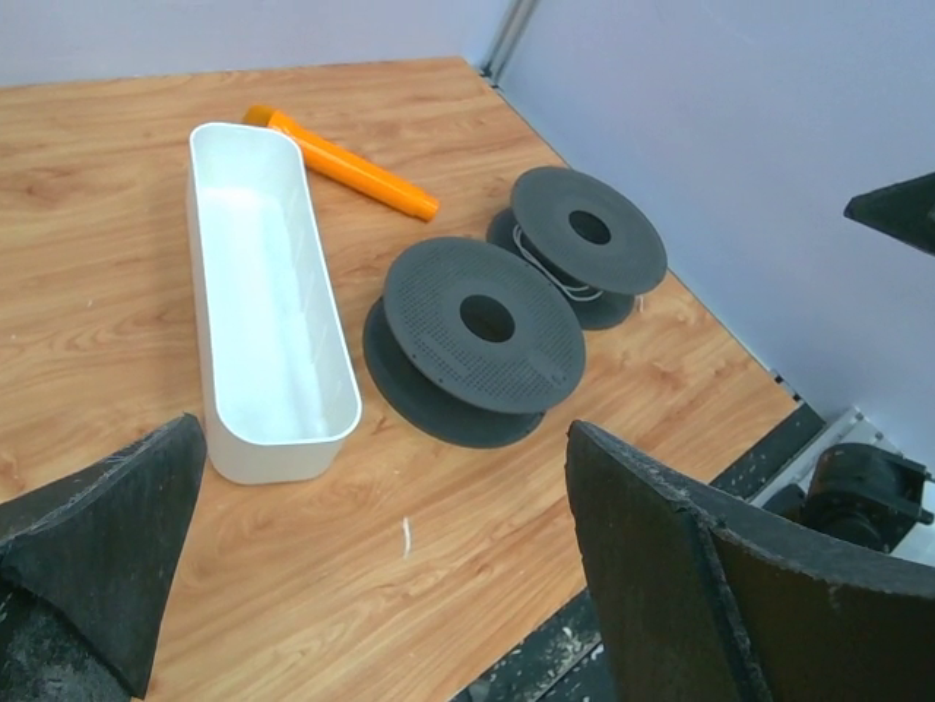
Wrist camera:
A vertical line starts at the photo's centre and slides sideways. To reach a side edge without ever crossing the white tray near (279,388), which way should it slide, left or right? -> Right.
Would it be wrong to say the white tray near (279,388) is in the left half of the picture? -> No.
